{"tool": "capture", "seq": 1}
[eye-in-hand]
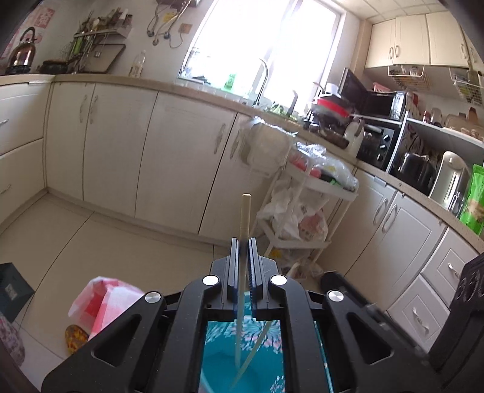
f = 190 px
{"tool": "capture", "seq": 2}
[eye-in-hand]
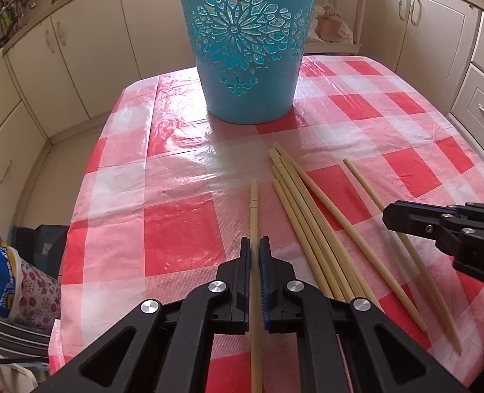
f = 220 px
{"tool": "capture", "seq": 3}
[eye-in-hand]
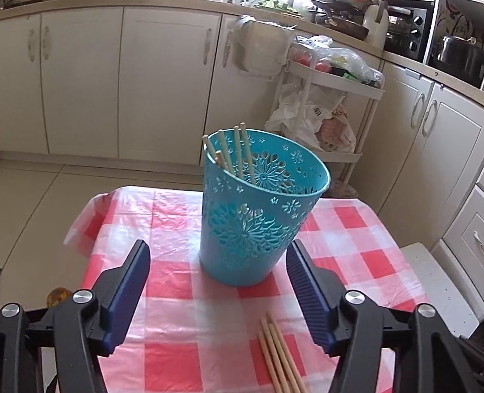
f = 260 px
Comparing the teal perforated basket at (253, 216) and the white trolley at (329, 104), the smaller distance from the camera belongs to the teal perforated basket.
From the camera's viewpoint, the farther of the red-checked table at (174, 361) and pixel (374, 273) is pixel (374, 273).
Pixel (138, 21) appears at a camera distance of 75.0 cm.
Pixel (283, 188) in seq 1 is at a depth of 78.4 cm.
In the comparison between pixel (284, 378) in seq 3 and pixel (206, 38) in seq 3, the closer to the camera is pixel (284, 378) in seq 3.
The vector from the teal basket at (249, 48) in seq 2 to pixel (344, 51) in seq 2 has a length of 84.2 cm.
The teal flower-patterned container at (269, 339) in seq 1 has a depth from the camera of 15.9 cm.
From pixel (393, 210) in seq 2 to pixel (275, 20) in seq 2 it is 15.8 cm.
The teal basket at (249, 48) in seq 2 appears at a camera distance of 14.0 cm.
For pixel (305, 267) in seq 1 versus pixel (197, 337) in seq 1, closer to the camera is pixel (197, 337) in seq 1.
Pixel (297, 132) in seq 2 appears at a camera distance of 20.0 cm.
